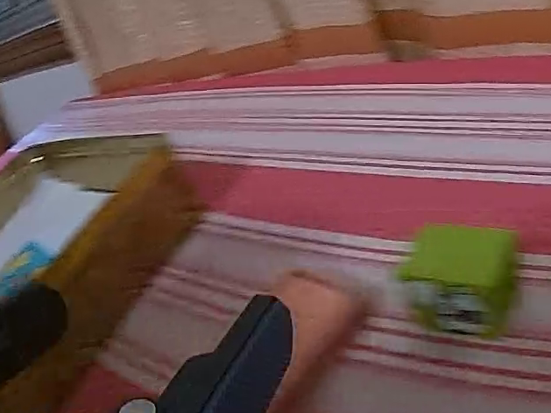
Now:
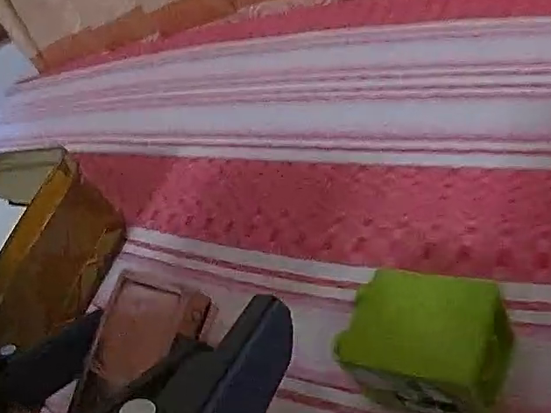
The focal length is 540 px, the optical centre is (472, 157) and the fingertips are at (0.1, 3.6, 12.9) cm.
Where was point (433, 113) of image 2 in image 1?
[469, 145]
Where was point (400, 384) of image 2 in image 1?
[439, 300]
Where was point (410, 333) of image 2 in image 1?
[452, 259]
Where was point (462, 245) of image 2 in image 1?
[493, 229]
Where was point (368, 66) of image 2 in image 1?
[415, 110]
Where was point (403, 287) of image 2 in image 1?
[450, 231]
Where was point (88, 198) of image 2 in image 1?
[177, 179]
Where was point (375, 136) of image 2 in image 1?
[421, 158]
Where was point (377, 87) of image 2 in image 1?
[423, 125]
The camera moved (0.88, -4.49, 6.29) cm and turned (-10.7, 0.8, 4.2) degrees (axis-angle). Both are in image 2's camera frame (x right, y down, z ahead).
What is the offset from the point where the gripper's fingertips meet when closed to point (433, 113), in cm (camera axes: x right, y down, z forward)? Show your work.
In image 1: (469, 145)
Lens distortion: small
Corrected for the turn = (469, 145) rotated by (10.7, -0.8, -4.2) degrees = (457, 43)
Disparity in y = 43 - 113 = -70 px
Pixels from centre = 43 - 157 = -114 px
Depth = (focal length * move down - pixels from centre * move ahead) / disparity = (540 * (-4.49) - (-114) * 6.29) / (-70) = (-2424.6 - (-717.06)) / (-70) = -1707.54 / (-70) = 24.4 cm
Right of the camera = (x - centre x) * depth / focal length = (433 - 472) * 24.4 / 540 = -1.8 cm
Down from the camera = (y - centre y) * depth / focal length = (113 - 157) * 24.4 / 540 = -2.0 cm
Offset = (right, down, depth) - fingertips = (-1.8, -2.0, 24.4) - (0.1, 3.6, 12.9) = (-1.9, -5.6, 11.5) cm
Between the fingers? no
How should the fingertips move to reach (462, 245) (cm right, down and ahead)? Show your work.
In image 1: (493, 229)
Lens distortion: small
Corrected for the turn = (493, 229) rotated by (10.7, -0.8, -4.2) degrees = (487, 126)
Disparity in y = 126 - 245 = -119 px
Pixels from centre = 126 - 157 = -31 px
Depth = (focal length * move down - pixels from centre * move ahead) / disparity = (540 * (-4.49) - (-31) * 6.29) / (-119) = (-2424.6 - (-194.99)) / (-119) = -2229.61 / (-119) = 18.7 cm
Right of the camera = (x - centre x) * depth / focal length = (462 - 472) * 18.7 / 540 = -0.3 cm
Down from the camera = (y - centre y) * depth / focal length = (245 - 157) * 18.7 / 540 = 3.0 cm
Offset = (right, down, depth) - fingertips = (-0.3, 3.0, 18.7) - (0.1, 3.6, 12.9) = (-0.4, -0.6, 5.8) cm
Between the fingers? no
